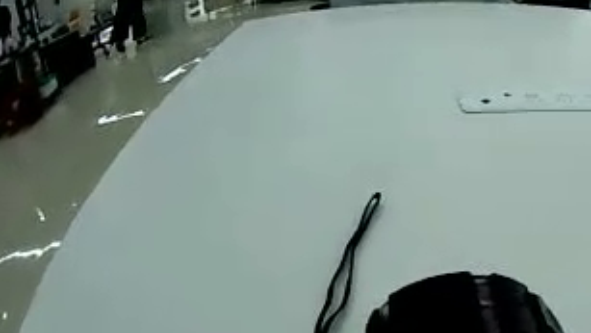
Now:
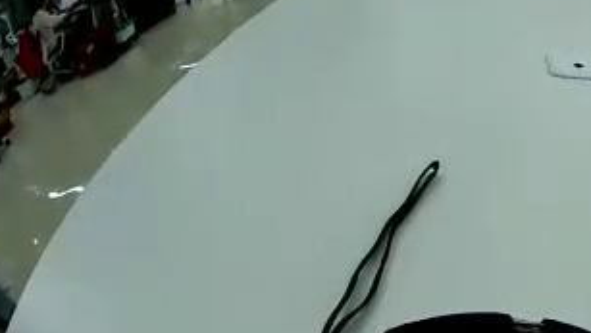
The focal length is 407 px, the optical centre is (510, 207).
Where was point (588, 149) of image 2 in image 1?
[500, 170]
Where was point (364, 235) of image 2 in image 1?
[332, 258]
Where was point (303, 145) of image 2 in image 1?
[262, 189]
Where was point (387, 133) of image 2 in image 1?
[333, 174]
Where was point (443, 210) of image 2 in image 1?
[390, 231]
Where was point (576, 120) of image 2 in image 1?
[488, 147]
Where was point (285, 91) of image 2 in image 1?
[236, 143]
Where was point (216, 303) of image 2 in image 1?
[214, 326]
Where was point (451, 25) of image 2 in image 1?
[372, 73]
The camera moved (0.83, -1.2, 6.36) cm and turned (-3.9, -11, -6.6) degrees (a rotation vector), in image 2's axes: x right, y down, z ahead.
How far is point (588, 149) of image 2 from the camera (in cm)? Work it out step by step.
Match in image 1: (500, 170)
Lens distortion: small
With the camera's turn undone = (500, 170) rotated by (3.9, 11, 6.6) degrees = (585, 145)
Disparity in y = 145 - 149 = -4 px, too small to triangulate
Estimated depth ≈ 30.1 cm
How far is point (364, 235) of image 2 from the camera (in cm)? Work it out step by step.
Match in image 1: (332, 258)
Lens distortion: too large to triangulate
Estimated depth ≈ 22.7 cm
